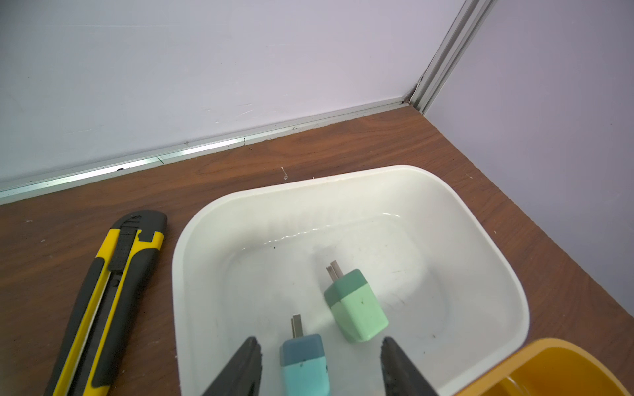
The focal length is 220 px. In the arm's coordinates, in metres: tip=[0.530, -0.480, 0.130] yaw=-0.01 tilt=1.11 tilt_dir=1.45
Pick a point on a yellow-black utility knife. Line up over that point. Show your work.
Yellow-black utility knife: at (120, 271)
Going straight down, the gripper lands at: (297, 357)
Gap right in the image: about -0.136 m
Gap up in the image: about 0.052 m
Image right, in the arm's axes = (cos(yaw), sin(yaw)) = (cos(-0.01), sin(-0.01)) = (1.000, -0.010)
Image up, in the arm's axes = (-sin(yaw), cos(yaw)) = (0.010, 1.000)
Move = gap right * image right + gap up * image up = -0.136 * (1.000, -0.010) + 0.052 * (0.010, 1.000) = (-0.135, 0.053) m
Goal = tip + move = (0.530, -0.480) + (-0.135, 0.053) = (0.395, -0.427) m
Distance to move = sqrt((-0.135)^2 + 0.053^2) = 0.145 m
Lined up before the move (within 0.02 m)? 0.145 >= 0.02, so no
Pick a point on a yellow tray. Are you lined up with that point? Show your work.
Yellow tray: at (551, 367)
Going straight down, the gripper lands at: (297, 357)
Gap right in the image: about 0.204 m
Gap up in the image: about -0.004 m
Image right, in the arm's axes = (cos(yaw), sin(yaw)) = (cos(-0.01), sin(-0.01)) = (1.000, -0.010)
Image up, in the arm's axes = (-sin(yaw), cos(yaw)) = (0.010, 1.000)
Move = gap right * image right + gap up * image up = 0.204 * (1.000, -0.010) + (-0.004) * (0.010, 1.000) = (0.204, -0.006) m
Goal = tip + move = (0.530, -0.480) + (0.204, -0.006) = (0.734, -0.486) m
Distance to move = sqrt(0.204^2 + (-0.006)^2) = 0.204 m
Lined up (within 0.02 m)? 0.204 >= 0.02, so no
